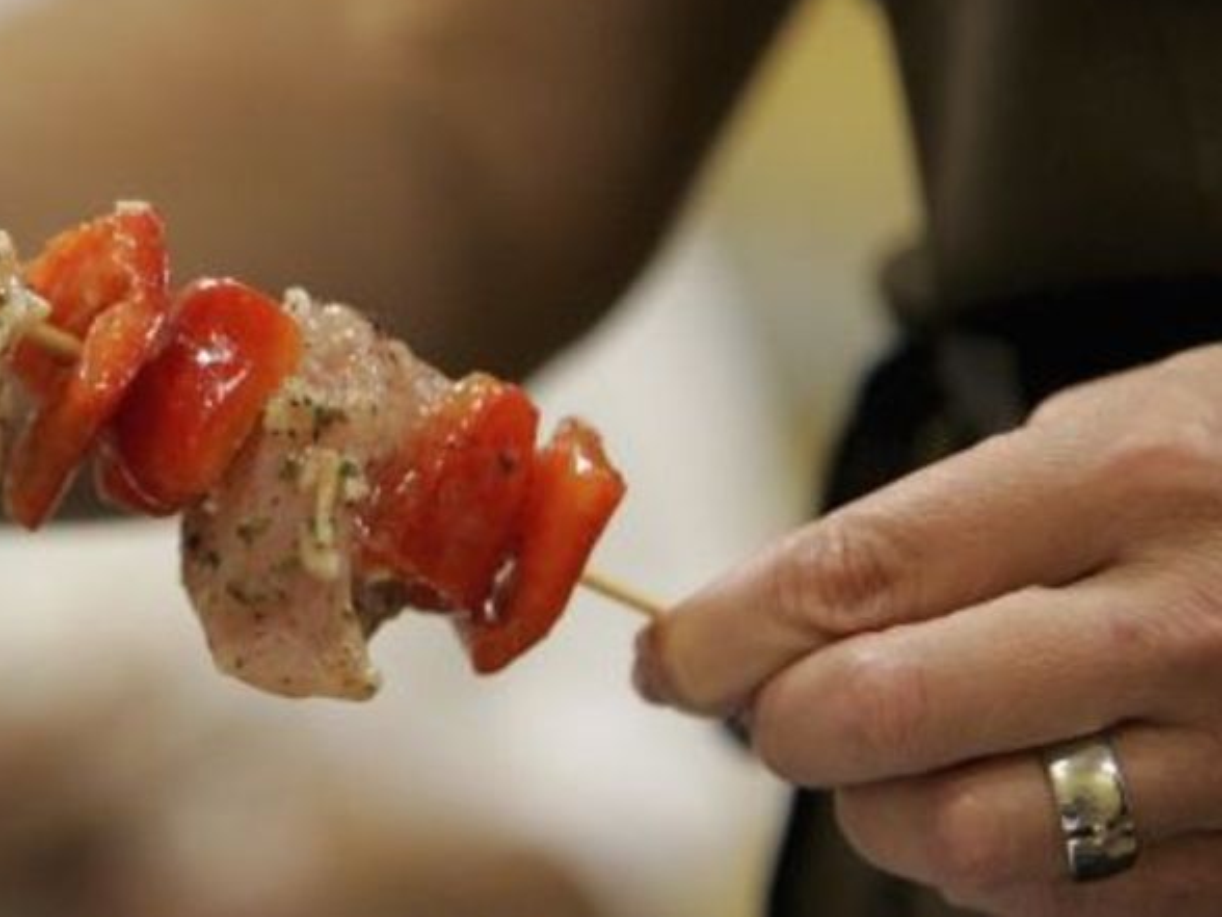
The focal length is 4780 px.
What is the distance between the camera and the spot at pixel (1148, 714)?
Close to 0.634 m.
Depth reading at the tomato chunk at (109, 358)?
0.666 m, roughly.
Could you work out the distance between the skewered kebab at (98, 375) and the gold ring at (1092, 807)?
roughly 0.147 m
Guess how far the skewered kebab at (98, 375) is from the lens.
The skewered kebab at (98, 375) sits about 0.666 m away.
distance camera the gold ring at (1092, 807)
Approximately 0.637 m.
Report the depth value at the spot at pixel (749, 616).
About 0.659 m from the camera.
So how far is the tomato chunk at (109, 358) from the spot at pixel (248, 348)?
Just about 0.024 m.
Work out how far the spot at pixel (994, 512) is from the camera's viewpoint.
It's about 0.640 m away.
